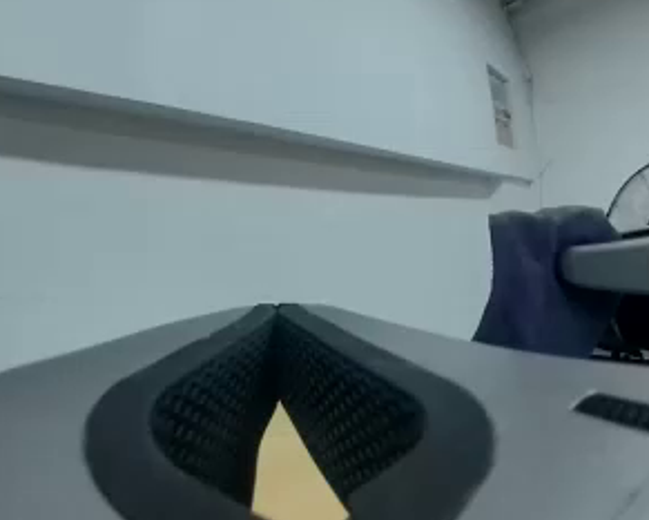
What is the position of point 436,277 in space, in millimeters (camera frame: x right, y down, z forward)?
(600, 112, 1874)

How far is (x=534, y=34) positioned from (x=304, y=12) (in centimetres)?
285.3

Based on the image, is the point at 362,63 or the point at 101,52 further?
the point at 362,63

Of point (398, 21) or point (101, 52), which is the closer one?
point (101, 52)

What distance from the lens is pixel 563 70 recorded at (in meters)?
2.359

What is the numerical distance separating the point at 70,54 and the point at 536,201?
3246 mm

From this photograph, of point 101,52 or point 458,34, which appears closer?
point 101,52

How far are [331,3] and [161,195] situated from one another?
3.082 feet

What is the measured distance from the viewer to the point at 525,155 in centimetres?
248.0

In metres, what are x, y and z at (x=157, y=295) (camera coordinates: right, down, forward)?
(-0.466, 0.123, 0.919)

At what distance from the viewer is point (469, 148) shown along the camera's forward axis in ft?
5.813

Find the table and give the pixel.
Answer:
(293, 472)

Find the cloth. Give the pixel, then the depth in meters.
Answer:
(549, 275), 0.226 meters

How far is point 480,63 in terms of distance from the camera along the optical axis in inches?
75.76

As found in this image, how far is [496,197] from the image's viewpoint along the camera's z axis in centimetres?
238.3

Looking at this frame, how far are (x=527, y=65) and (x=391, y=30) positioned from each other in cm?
222.1

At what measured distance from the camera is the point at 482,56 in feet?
6.439

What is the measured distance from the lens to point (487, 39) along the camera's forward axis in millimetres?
2057

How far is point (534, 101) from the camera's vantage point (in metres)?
2.613
